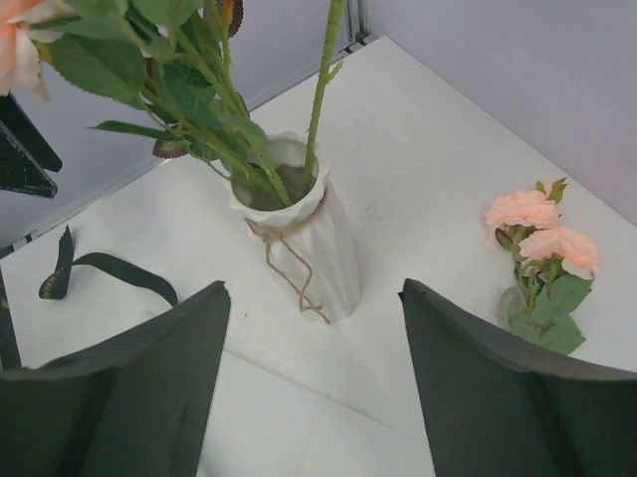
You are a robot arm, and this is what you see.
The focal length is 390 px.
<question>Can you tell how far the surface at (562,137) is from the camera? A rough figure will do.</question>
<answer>46 centimetres</answer>
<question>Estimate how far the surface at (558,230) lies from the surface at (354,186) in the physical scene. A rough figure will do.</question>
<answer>25 centimetres</answer>
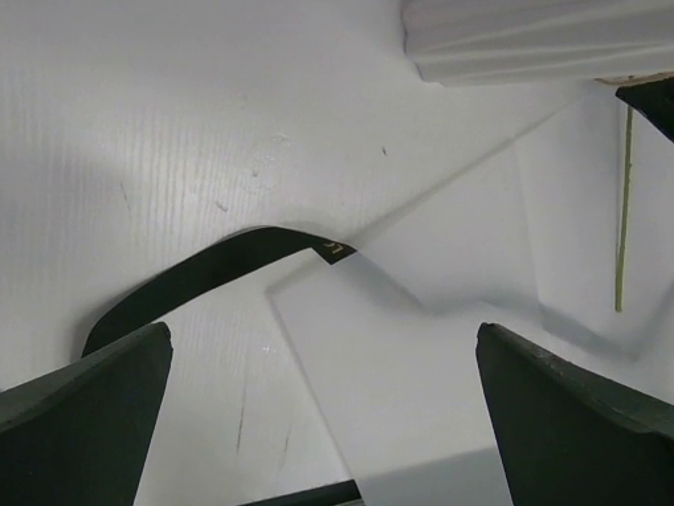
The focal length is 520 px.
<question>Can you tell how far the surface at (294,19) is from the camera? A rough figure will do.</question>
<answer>32 centimetres</answer>
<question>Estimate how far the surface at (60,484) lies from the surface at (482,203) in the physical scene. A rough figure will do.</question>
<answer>40 centimetres</answer>
